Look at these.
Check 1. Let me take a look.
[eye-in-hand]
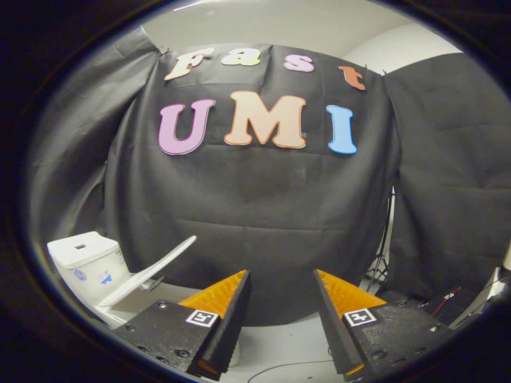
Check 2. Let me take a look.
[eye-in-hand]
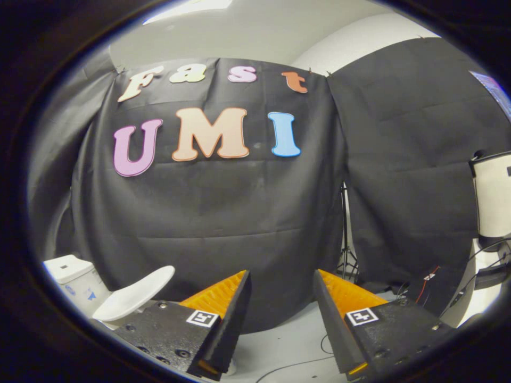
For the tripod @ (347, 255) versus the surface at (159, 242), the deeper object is the tripod @ (347, 255).
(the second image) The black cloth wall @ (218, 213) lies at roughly 71.9 centimetres from the camera.
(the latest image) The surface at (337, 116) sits 115.9 centimetres from the camera.
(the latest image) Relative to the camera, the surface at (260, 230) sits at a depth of 73.8 centimetres.
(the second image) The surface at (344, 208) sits 106.5 centimetres from the camera.
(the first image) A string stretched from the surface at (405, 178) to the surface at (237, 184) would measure 102.7 centimetres.
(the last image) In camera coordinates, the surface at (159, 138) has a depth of 72.9 centimetres.
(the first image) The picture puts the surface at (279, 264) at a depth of 65.9 centimetres.
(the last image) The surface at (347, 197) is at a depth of 109.8 centimetres.
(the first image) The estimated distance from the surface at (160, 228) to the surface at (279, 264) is 54.6 centimetres.
